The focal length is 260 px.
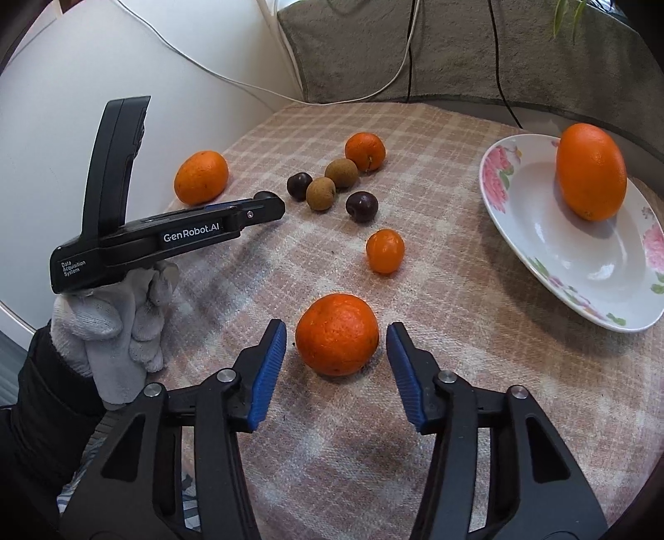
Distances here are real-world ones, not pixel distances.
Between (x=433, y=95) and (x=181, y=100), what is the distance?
1.171ft

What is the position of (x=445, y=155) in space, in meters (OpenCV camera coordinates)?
(0.106, -0.101, 0.210)

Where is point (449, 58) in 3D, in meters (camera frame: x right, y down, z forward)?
(0.145, -0.254, 0.218)

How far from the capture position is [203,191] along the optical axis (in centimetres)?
25.8

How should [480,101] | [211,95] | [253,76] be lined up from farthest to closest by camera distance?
[253,76], [211,95], [480,101]

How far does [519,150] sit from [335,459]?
246mm

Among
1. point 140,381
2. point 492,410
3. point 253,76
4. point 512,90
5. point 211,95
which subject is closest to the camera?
point 492,410

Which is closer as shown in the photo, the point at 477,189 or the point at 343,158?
the point at 477,189

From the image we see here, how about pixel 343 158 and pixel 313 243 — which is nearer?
pixel 313 243

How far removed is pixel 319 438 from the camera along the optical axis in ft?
0.349

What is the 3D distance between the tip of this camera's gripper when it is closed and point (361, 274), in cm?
4.5

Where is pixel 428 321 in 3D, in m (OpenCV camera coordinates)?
(0.051, 0.032, 0.129)

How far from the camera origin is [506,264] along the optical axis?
134 mm

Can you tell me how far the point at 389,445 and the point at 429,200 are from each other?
16.6 centimetres

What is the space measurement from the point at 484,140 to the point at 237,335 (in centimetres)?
28.8

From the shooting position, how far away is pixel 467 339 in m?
0.116

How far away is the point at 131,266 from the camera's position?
9.9 centimetres

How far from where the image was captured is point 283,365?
5.34 inches

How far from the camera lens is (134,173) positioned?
256 millimetres

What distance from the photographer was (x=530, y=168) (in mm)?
151

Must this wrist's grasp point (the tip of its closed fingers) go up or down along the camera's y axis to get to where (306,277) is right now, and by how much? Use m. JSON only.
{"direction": "up", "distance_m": 0.027}

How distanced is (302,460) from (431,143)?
0.280 metres

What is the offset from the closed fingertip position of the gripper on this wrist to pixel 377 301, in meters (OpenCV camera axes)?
(0.024, -0.014, 0.016)

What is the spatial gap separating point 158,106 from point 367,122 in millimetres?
292

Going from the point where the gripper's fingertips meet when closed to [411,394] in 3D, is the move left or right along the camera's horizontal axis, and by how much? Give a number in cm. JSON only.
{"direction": "right", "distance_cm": 2.6}

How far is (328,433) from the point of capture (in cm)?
10.7

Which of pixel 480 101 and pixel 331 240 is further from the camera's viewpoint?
pixel 480 101
